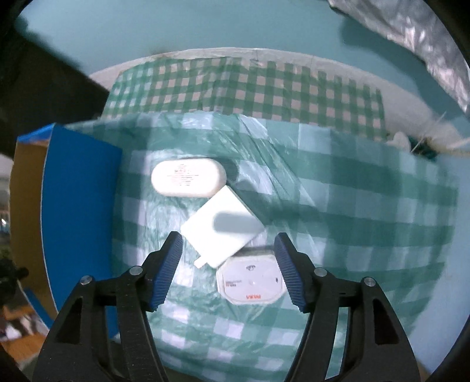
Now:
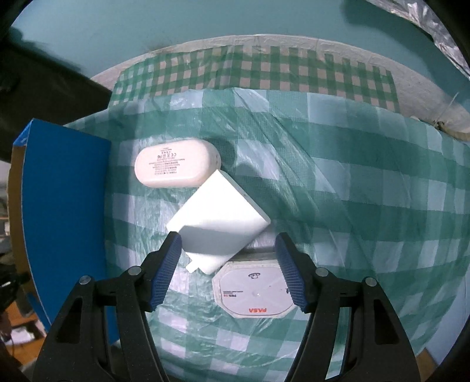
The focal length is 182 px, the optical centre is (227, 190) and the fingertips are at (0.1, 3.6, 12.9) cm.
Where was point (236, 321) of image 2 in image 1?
[232, 310]
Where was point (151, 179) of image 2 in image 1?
[168, 190]
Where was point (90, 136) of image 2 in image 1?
[104, 144]
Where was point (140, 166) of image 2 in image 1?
[157, 177]
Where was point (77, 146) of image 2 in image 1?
[93, 152]
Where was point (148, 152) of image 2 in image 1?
[165, 166]
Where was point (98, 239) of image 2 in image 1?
[106, 237]
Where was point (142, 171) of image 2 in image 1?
[160, 182]
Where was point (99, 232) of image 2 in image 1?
[107, 231]
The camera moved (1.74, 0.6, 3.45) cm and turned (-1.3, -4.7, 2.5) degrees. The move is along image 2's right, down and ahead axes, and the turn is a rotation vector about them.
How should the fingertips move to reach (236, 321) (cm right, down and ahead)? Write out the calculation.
In image 1: (232, 310)
Lens distortion: too large to triangulate
Estimated depth ~ 13.9 cm
Right of the camera ~ 0.8 cm
Down from the camera ~ 12.4 cm
Offset = (right, down, depth) - fingertips = (0.8, 12.4, 13.9) - (0.1, 3.6, 12.9) = (0.7, 8.8, 1.0) cm
Between the fingers? no
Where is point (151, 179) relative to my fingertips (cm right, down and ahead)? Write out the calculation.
In image 1: (168, 190)
Lens distortion: too large to triangulate
Estimated depth ~ 13.6 cm
Right of the camera ~ -6.1 cm
Down from the camera ~ -0.9 cm
Offset = (right, down, depth) - fingertips = (-6.1, -0.9, 13.6) - (0.1, 3.6, 12.9) = (-6.2, -4.5, 0.7) cm
Between the fingers? no
